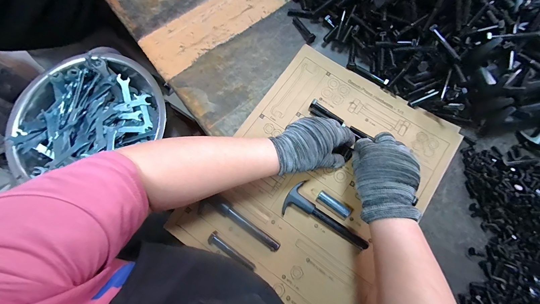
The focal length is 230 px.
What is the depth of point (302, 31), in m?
0.419
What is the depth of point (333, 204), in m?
0.338
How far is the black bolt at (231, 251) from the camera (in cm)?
32.5
